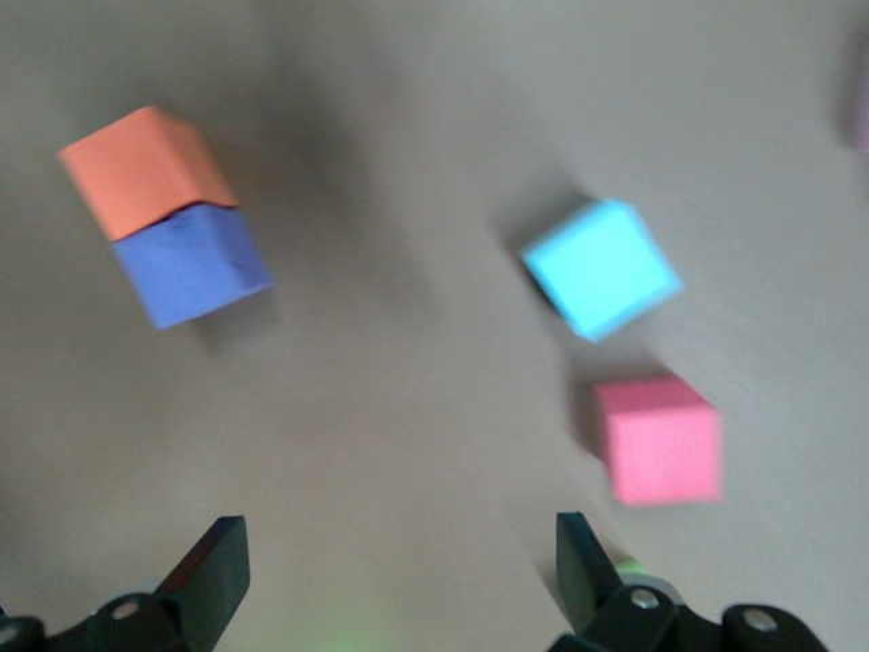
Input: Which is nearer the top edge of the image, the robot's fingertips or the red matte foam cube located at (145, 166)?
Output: the red matte foam cube located at (145, 166)
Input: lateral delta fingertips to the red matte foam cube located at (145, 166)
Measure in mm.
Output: left by 161 mm
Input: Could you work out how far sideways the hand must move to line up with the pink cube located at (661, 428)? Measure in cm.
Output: right by 14.7 cm
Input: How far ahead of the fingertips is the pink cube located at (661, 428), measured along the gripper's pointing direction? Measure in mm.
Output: approx. 148 mm
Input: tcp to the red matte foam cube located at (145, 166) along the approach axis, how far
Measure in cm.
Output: approx. 16.4 cm
